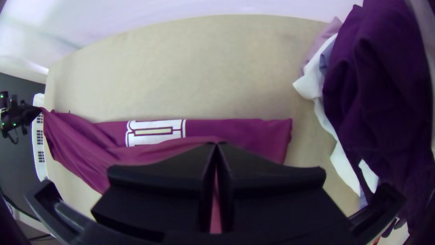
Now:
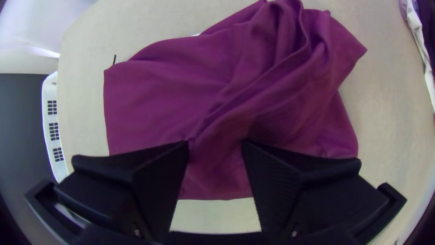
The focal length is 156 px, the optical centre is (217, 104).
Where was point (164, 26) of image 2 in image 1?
[85, 104]
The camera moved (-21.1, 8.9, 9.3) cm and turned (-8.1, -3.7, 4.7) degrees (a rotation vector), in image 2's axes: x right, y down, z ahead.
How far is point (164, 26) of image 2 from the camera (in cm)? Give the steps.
Same point in image 1: (85, 104)
Lens distortion: too large to triangulate
Depth ≈ 18.0 cm
